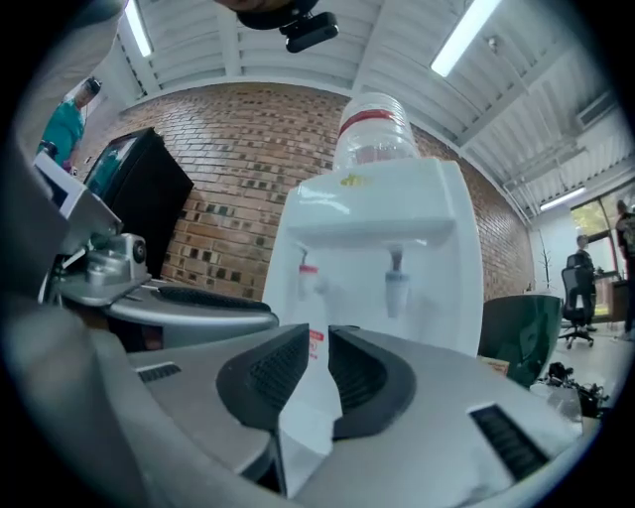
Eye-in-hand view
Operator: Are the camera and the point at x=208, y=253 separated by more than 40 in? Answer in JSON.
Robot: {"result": false}
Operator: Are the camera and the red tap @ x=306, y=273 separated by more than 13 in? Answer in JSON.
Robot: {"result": false}
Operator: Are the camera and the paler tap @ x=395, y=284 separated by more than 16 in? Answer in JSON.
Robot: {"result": false}
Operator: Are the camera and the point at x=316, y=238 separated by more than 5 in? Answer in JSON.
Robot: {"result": true}
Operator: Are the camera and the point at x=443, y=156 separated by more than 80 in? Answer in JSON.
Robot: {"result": false}
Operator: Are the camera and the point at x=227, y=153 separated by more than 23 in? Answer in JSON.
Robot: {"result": true}
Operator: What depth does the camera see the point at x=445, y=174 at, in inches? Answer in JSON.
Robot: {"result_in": 5.7}
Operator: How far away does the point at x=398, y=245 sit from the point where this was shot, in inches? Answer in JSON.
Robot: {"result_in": 7.2}
